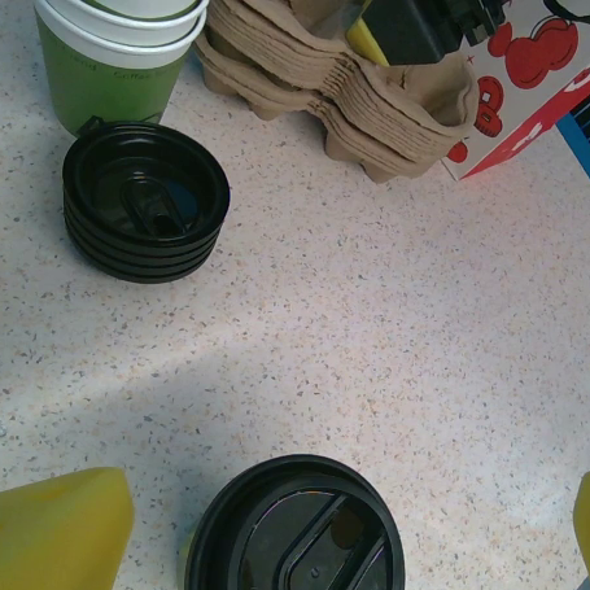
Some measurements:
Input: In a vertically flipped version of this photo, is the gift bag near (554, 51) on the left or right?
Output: Right
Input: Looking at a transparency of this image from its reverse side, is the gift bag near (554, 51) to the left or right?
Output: Left
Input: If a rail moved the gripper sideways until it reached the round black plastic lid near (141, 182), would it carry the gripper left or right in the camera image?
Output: Left
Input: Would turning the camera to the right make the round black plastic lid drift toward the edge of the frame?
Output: Yes
